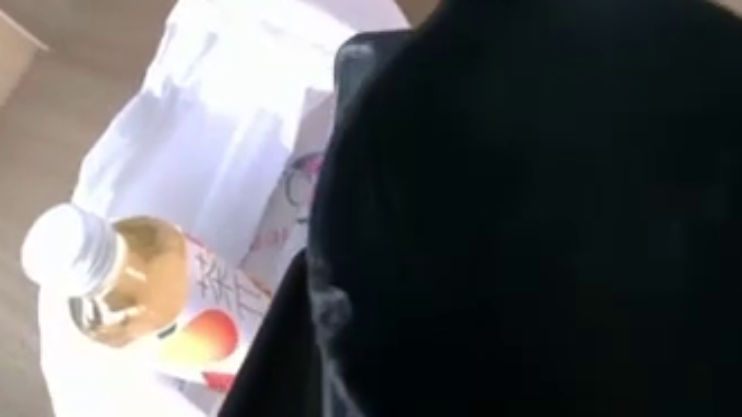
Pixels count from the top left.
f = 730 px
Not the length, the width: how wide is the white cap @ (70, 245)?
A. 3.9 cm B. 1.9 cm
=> A. 3.9 cm
